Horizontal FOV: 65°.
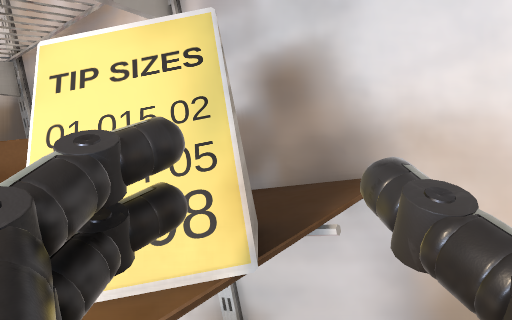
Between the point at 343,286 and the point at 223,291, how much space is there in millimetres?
167

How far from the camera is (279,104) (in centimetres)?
45.0

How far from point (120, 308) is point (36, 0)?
0.72 meters

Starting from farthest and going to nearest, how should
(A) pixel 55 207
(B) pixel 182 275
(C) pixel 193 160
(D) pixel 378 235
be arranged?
(D) pixel 378 235 → (C) pixel 193 160 → (B) pixel 182 275 → (A) pixel 55 207

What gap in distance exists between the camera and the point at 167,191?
0.416 feet

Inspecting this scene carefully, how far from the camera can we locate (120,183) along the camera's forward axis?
0.11m

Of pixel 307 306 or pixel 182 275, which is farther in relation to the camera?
pixel 307 306

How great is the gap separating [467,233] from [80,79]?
0.21m

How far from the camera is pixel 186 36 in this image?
0.23 metres

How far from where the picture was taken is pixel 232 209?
7.27 inches

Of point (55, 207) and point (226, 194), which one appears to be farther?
point (226, 194)

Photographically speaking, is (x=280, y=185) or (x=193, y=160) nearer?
(x=193, y=160)

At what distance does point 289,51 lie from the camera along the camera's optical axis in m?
0.43

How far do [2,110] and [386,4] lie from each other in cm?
79.9

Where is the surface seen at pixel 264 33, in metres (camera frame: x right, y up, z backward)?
(0.010, 0.142, -0.447)

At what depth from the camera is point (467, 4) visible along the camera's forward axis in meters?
0.33

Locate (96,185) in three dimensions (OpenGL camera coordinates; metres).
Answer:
(-0.038, -0.006, -0.094)

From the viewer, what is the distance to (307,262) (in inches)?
18.12

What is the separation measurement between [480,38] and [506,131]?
0.08 metres

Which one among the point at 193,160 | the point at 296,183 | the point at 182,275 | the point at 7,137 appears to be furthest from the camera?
the point at 7,137

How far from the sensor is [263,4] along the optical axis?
1.450 ft

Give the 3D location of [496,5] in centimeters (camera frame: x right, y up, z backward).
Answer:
(19.4, 12.4, -32.1)

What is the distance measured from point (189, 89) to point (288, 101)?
24.0 centimetres
